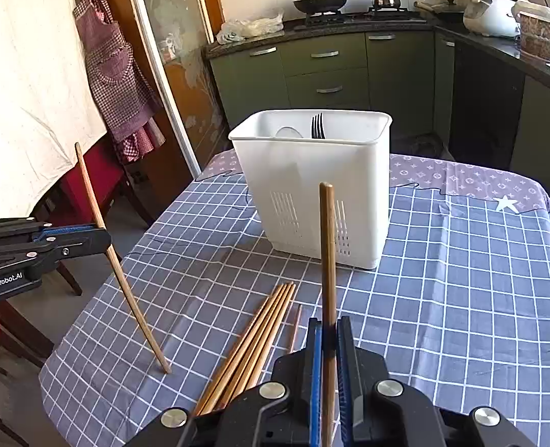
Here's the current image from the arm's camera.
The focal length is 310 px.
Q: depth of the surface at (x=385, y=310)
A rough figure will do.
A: 28cm
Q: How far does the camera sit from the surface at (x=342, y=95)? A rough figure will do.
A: 171cm
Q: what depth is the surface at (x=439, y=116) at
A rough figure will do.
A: 161cm
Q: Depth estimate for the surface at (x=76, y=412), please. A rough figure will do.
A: 27cm
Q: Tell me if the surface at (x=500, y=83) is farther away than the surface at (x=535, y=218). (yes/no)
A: yes
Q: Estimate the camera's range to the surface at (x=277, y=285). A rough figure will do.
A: 34cm
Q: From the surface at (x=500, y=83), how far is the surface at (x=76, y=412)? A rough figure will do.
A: 142cm
